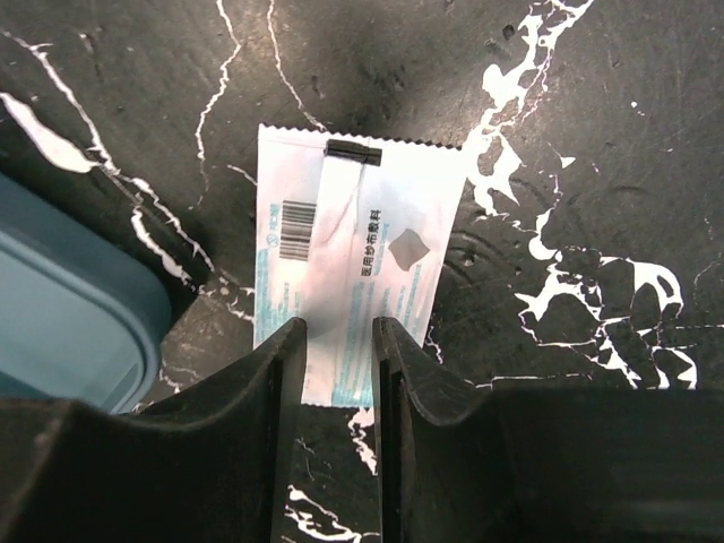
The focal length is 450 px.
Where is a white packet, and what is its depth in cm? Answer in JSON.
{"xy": [312, 270], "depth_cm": 14.1}
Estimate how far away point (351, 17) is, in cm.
11.1
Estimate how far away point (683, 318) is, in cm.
15.8
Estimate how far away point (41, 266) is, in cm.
11.0
